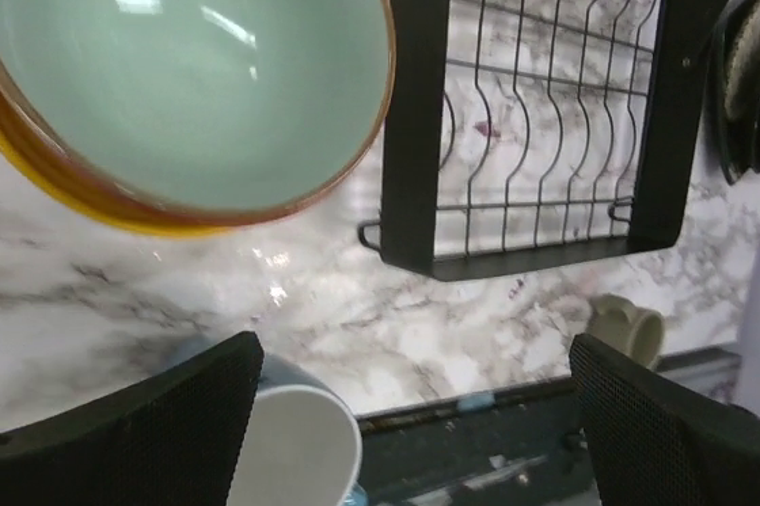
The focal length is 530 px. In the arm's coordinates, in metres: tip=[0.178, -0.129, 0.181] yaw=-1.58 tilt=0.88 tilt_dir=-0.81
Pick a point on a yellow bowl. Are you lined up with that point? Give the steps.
Yellow bowl: pixel (79, 201)
Where the gripper would land if lowered straight down: (205, 235)
Error right in the image ≈ -0.061 m
Error up in the image ≈ 0.034 m
Image right, in the arm's axes = (cos(yaw), sin(yaw)) = (cos(-1.58), sin(-1.58)) = (-0.009, -1.000)
Image up, in the arm's axes = (-sin(yaw), cos(yaw)) = (1.000, -0.009)
Move = error right * image right + error up * image up = -0.061 * (-0.009, -1.000) + 0.034 * (1.000, -0.009) = (0.035, 0.061) m
Target = tip + move = (0.178, -0.129) + (0.035, 0.061) = (0.213, -0.068) m
Distance to move = sqrt(0.035^2 + 0.061^2) = 0.070 m
Lined up (within 0.02 m)? 0.070 >= 0.02, so no
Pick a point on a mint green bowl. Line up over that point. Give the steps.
Mint green bowl: pixel (190, 67)
Where the gripper would land if lowered straight down: (205, 235)
Error right in the image ≈ -0.022 m
Error up in the image ≈ 0.076 m
Image right, in the arm's axes = (cos(yaw), sin(yaw)) = (cos(-1.58), sin(-1.58)) = (-0.009, -1.000)
Image up, in the arm's axes = (-sin(yaw), cos(yaw)) = (1.000, -0.009)
Move = error right * image right + error up * image up = -0.022 * (-0.009, -1.000) + 0.076 * (1.000, -0.009) = (0.076, 0.021) m
Target = tip + move = (0.178, -0.129) + (0.076, 0.021) = (0.254, -0.108) m
Distance to move = sqrt(0.076^2 + 0.021^2) = 0.079 m
Lined up before moving (within 0.02 m)? 0.079 >= 0.02, so no
